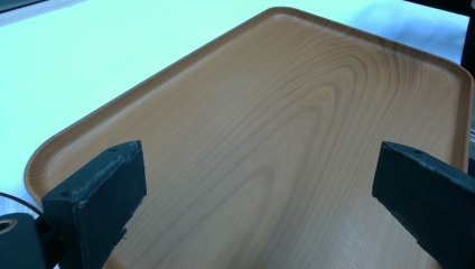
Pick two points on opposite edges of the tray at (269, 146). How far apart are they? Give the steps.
True size ≈ 34.6 cm
Edges: (50, 138), (466, 138)
Size in pixels = 466 - 50 = 416 px
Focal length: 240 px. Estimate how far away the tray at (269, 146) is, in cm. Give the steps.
Distance = focal length × true size / size in pixels = 240 × 34.6 / 416 = 20.0 cm
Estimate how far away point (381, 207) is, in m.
0.173
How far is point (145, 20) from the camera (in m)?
0.345
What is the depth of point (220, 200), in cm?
17.0
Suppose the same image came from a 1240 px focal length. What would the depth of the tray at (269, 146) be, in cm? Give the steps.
Distance = focal length × true size / size in pixels = 1240 × 34.6 / 416 = 103.1 cm
